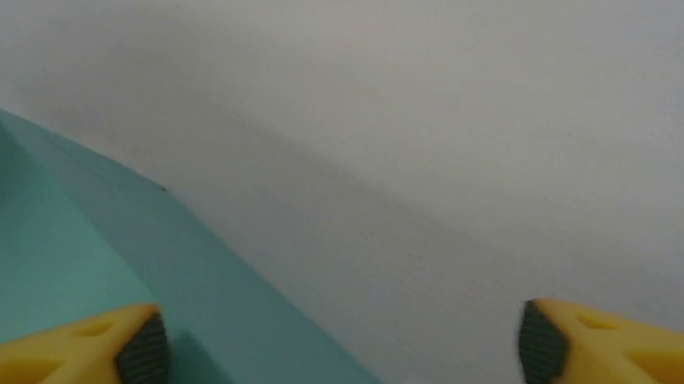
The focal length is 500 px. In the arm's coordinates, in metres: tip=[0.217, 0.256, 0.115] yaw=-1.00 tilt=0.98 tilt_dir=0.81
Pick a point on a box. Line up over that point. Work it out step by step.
Box: at (123, 254)
Spot straight below the gripper: (438, 358)
Gap right in the picture ≈ -0.056 m
Gap up in the picture ≈ 0.018 m
Picture right, in the arm's axes = (cos(yaw), sin(yaw)) = (cos(-1.00), sin(-1.00)) = (0.540, -0.841)
Picture up, in the arm's axes = (-sin(yaw), cos(yaw)) = (0.841, 0.540)
Move = gap right × picture right + gap up × picture up = -0.056 × (0.540, -0.841) + 0.018 × (0.841, 0.540) = (-0.015, 0.057) m
Goal = tip + move = (0.217, 0.256) + (-0.015, 0.057) = (0.202, 0.313) m
Length of the move = √((-0.015)² + 0.057²) = 0.059 m
Lined up before the move (within 0.02 m)? 0.059 ≥ 0.02, so no
